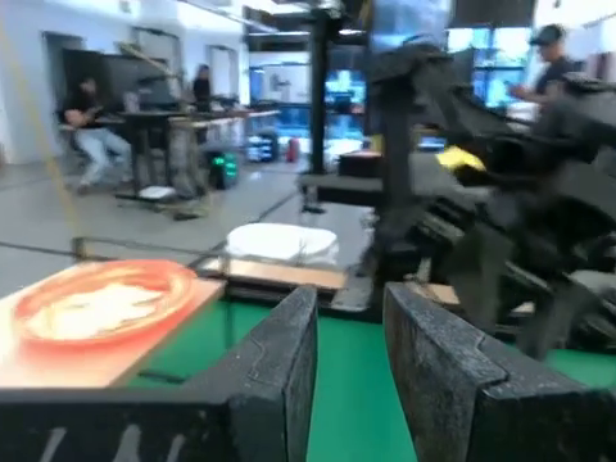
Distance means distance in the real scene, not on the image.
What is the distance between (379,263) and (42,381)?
1.552ft

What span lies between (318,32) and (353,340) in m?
0.753

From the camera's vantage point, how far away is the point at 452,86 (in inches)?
19.40

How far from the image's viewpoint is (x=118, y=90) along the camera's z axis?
13.389ft

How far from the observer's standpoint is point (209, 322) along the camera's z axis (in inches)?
25.99

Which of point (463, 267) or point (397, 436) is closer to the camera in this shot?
point (463, 267)

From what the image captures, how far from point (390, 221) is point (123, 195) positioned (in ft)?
13.689

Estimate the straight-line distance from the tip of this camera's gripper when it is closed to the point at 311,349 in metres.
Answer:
0.024

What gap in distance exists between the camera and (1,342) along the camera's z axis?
34.4 centimetres

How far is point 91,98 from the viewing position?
4082 millimetres

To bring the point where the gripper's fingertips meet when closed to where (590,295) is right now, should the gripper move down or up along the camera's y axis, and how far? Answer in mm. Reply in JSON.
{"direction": "down", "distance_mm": 28}

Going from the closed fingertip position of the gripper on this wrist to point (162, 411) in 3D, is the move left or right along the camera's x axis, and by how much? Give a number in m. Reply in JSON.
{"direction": "left", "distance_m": 0.024}

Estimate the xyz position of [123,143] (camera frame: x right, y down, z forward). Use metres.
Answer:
(-1.869, -0.892, 4.233)

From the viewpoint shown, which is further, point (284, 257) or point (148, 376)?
point (284, 257)

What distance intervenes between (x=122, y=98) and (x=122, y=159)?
0.609 m

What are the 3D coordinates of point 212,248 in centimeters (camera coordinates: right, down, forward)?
(-72.3, 13.1, 315.5)

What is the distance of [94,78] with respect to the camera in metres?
4.139

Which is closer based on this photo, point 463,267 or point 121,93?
point 463,267

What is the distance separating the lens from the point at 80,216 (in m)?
3.850

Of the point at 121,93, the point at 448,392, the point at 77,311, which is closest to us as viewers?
the point at 448,392

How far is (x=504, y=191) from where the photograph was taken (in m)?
0.354

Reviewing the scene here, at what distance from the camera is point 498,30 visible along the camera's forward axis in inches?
172.87

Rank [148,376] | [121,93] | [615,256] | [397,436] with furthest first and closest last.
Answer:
1. [121,93]
2. [615,256]
3. [148,376]
4. [397,436]

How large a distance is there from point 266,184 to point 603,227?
483.7 cm

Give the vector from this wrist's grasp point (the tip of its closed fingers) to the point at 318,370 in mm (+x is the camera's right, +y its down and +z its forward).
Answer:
(3, 165, 442)

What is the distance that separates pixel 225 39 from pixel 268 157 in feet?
5.218

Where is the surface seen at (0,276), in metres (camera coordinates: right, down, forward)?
(-1.983, 0.294, 2.677)
